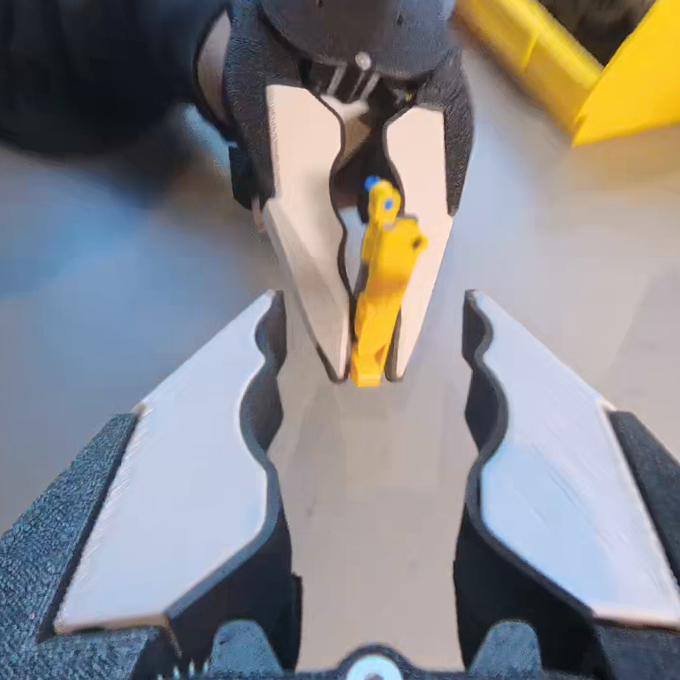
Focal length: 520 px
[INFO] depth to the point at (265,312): 124 mm
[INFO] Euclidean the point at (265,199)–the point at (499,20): 301 mm
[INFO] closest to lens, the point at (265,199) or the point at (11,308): The point at (265,199)
